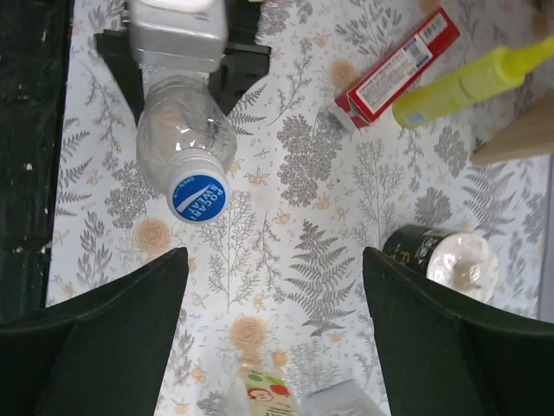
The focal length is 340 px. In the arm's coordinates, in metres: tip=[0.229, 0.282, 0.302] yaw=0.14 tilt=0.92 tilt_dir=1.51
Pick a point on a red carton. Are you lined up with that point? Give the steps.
Red carton: at (374, 93)
Spot straight below the gripper: (220, 232)
Error right in the image ~ 0.187 m
Error up in the image ~ 0.176 m
Image right, in the arm's axes = (cos(yaw), sin(yaw)) = (cos(0.14), sin(0.14)) = (0.990, 0.140)
Image up, in the arm's axes = (-sin(yaw), cos(yaw)) = (-0.140, 0.990)
Move = error right * image right + error up * image up = 0.187 * (0.990, 0.140) + 0.176 * (-0.140, 0.990) = (0.160, 0.200) m
Target = tip + move = (0.229, 0.282) + (0.160, 0.200) = (0.389, 0.482) m
Distance to move = sqrt(0.160**2 + 0.200**2) = 0.256 m
Lined up (within 0.02 m)? 0.256 >= 0.02, so no
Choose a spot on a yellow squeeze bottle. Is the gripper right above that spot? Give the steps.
Yellow squeeze bottle: at (497, 73)
Spot straight below the gripper: (220, 232)
Error right in the image ~ 0.245 m
Error up in the image ~ 0.154 m
Image right, in the arm's axes = (cos(yaw), sin(yaw)) = (cos(0.14), sin(0.14)) = (0.990, 0.140)
Image up, in the arm's axes = (-sin(yaw), cos(yaw)) = (-0.140, 0.990)
Move = error right * image right + error up * image up = 0.245 * (0.990, 0.140) + 0.154 * (-0.140, 0.990) = (0.221, 0.187) m
Target = tip + move = (0.229, 0.282) + (0.221, 0.187) = (0.450, 0.469) m
Distance to move = sqrt(0.221**2 + 0.187**2) = 0.289 m
Lined up (within 0.02 m)? 0.289 >= 0.02, so no
